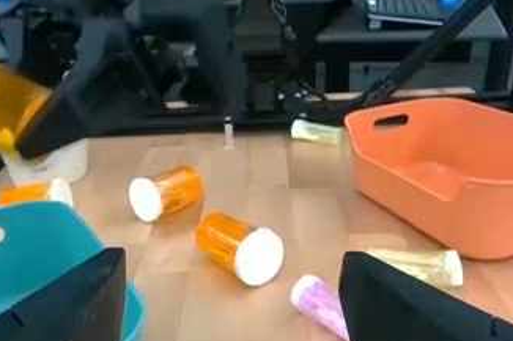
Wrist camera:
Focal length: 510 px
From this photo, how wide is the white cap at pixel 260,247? 0.048 meters
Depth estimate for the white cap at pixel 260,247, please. 0.422 meters
